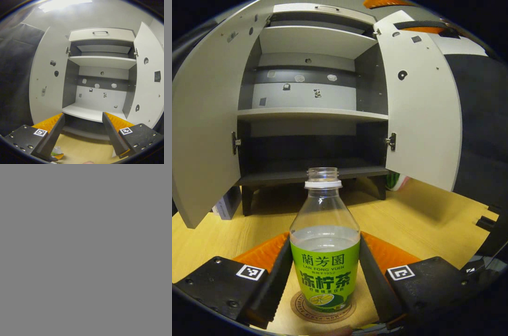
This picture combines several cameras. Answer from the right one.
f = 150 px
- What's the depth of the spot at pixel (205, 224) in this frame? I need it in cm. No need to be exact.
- 27 cm
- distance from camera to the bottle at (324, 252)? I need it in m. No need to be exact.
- 0.10 m
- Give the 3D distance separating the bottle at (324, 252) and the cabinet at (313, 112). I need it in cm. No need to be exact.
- 36 cm
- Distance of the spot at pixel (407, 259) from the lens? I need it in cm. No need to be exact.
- 8 cm
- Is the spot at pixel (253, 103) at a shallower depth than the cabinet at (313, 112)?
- nope
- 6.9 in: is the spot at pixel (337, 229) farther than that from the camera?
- nope
